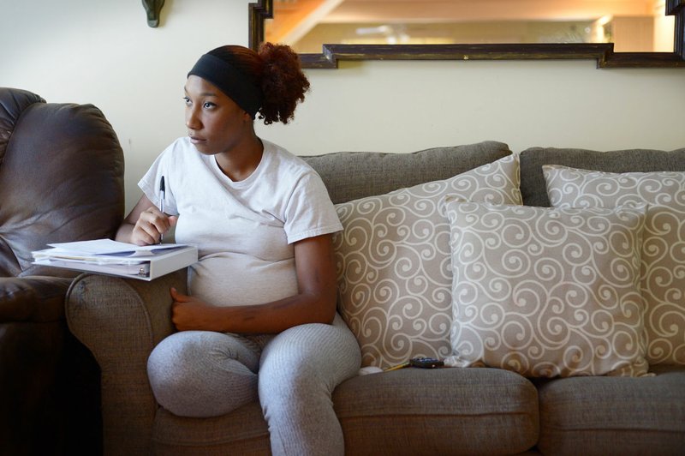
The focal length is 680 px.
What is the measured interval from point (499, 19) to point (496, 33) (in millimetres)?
47

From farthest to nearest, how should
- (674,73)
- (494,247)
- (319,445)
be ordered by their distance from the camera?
(674,73) → (494,247) → (319,445)

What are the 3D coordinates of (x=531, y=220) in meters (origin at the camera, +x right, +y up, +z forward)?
(0.46, 0.02, 1.66)

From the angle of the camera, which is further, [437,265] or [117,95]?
[117,95]

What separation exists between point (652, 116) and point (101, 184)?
1755mm

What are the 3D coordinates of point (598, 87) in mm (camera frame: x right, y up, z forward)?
(847, 465, 2240)

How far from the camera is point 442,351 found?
1.66 m

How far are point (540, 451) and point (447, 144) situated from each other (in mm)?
1173

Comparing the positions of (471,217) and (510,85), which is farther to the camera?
(510,85)

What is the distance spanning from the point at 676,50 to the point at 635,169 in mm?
517

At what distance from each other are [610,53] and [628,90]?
0.46 feet

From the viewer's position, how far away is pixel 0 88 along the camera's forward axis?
206 centimetres

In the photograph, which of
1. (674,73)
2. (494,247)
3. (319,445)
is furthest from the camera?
(674,73)

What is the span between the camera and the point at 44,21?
7.72 ft

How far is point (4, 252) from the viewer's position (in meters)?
1.90

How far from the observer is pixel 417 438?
1.32 meters

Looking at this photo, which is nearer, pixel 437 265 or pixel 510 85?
pixel 437 265

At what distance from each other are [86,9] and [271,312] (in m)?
1.45

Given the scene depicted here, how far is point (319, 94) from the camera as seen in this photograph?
2.29m

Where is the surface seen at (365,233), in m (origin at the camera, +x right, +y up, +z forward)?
(0.06, -0.01, 1.76)

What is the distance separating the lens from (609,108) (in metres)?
2.25

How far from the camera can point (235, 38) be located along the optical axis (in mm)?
2285

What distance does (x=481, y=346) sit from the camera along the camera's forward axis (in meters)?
1.55
